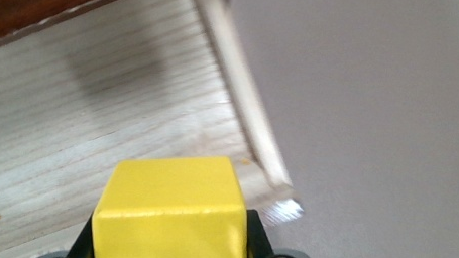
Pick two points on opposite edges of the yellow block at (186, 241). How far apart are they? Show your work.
Physical span ~ 4.9 cm
Edges: (94, 241), (245, 241)
Span in the image = 245 - 94 = 151 px
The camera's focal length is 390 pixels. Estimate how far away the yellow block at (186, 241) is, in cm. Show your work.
Depth = focal length * physical span / span in the image = 390 * 4.9 / 151 = 12.7 cm
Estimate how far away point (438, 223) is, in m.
0.388
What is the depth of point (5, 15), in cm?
19.9
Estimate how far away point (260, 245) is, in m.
0.127
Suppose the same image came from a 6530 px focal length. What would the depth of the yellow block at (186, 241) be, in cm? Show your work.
Depth = focal length * physical span / span in the image = 6530 * 4.9 / 151 = 211.9 cm
